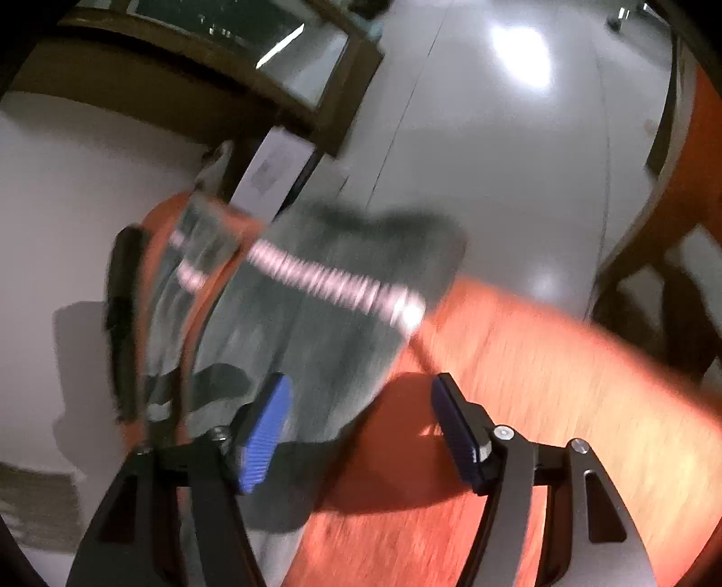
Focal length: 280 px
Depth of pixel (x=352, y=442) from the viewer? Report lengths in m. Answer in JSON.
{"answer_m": 0.124}
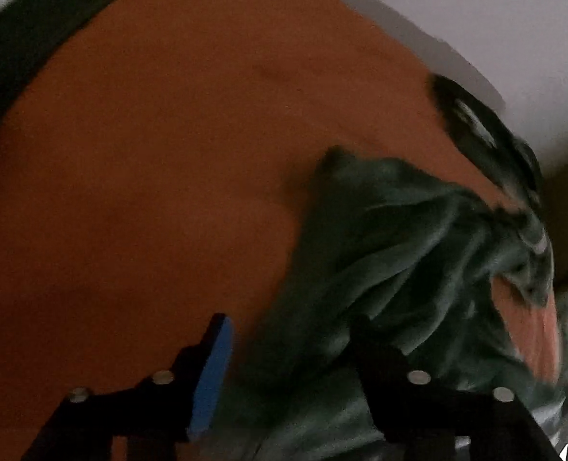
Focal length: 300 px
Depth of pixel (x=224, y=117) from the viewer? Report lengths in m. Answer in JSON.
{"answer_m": 0.294}
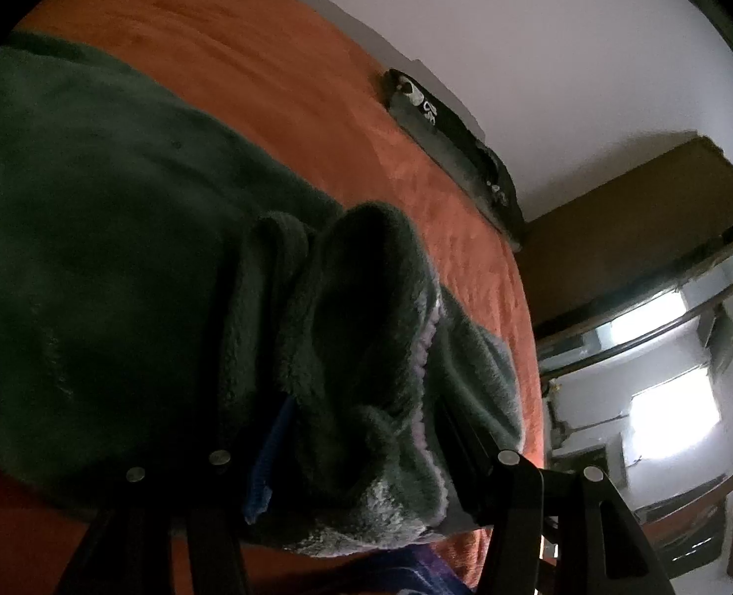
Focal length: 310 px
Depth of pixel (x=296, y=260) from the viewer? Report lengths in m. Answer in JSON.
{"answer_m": 0.140}
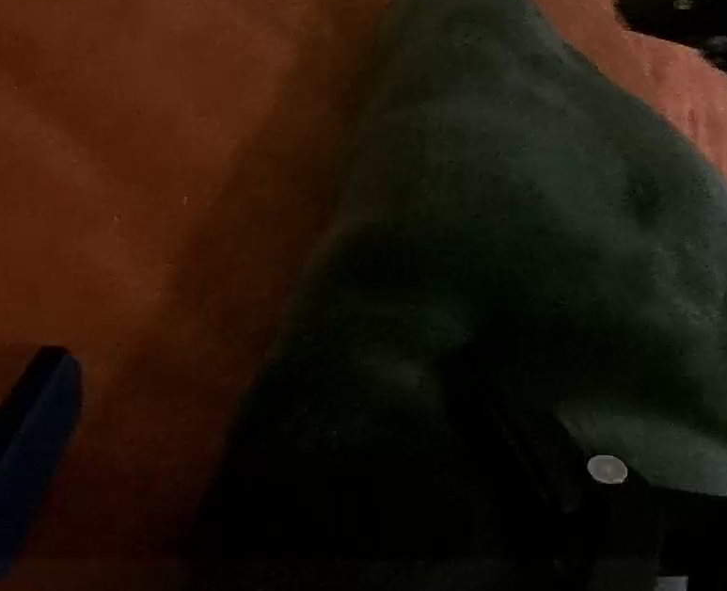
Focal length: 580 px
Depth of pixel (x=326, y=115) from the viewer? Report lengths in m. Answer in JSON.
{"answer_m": 0.163}
